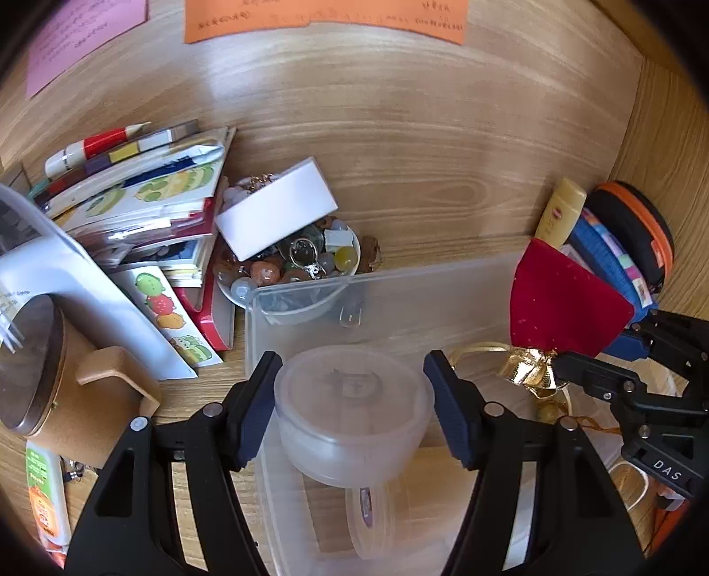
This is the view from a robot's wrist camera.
The round translucent lidded tub at <355, 412> and the pouch at <563, 301>: which of them is farther from the lens?
[a] the pouch [b] the round translucent lidded tub
[a]
The spot at pixel <300, 145> or the spot at pixel <250, 72>, which one's closer?
[a] the spot at pixel <300, 145> [b] the spot at pixel <250, 72>
[b]
Please tell me whether the spot at pixel <304, 188> or the spot at pixel <474, 411> is farther from the camera.
[a] the spot at pixel <304, 188> [b] the spot at pixel <474, 411>
[a]
The white box at <277, 213> is how far from the camera?
[a] 23.9 cm [b] 15.1 cm
[b]
